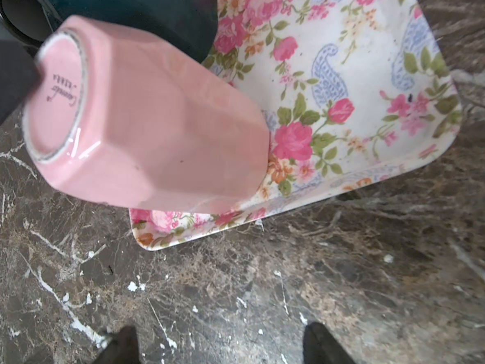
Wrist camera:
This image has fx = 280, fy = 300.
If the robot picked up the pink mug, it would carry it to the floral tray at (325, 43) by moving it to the right in the frame.
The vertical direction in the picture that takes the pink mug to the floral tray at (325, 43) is up.
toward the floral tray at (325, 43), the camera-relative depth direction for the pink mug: farther
